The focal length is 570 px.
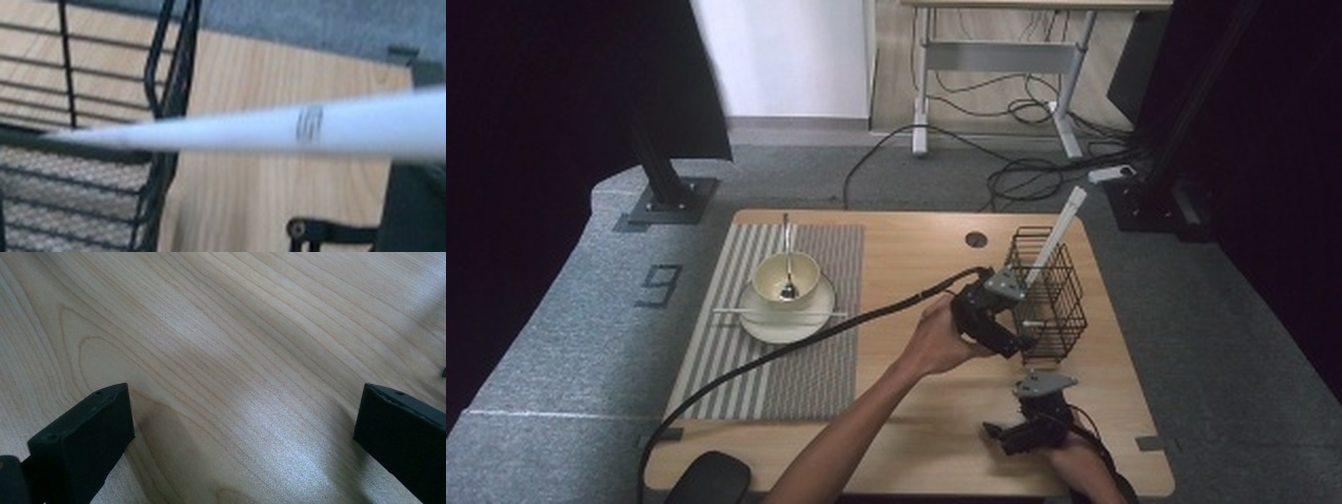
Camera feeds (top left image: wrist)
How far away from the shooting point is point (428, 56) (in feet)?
4.46

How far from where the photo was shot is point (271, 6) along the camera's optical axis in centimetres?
141.0

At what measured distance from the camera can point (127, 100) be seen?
0.33m

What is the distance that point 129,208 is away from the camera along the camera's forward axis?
279 mm

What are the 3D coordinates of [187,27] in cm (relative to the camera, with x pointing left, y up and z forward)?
(1.2, 3.2, 19.4)

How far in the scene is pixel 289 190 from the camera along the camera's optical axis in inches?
12.03

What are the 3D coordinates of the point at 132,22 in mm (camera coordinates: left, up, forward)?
(60, 67, 375)

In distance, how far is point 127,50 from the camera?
357 mm

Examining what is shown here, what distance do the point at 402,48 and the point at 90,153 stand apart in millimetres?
322

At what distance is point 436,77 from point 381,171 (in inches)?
3.40

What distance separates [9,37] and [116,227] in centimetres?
15.5

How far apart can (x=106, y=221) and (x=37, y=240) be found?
0.03 metres

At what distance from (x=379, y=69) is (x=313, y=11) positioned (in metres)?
1.07

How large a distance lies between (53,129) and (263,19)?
111.0 cm

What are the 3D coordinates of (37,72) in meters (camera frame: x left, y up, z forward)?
(0.111, 0.032, 0.336)

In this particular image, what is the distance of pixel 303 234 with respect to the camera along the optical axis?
221 millimetres

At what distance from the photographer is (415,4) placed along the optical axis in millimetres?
1474

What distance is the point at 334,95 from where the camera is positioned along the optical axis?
35.4 cm
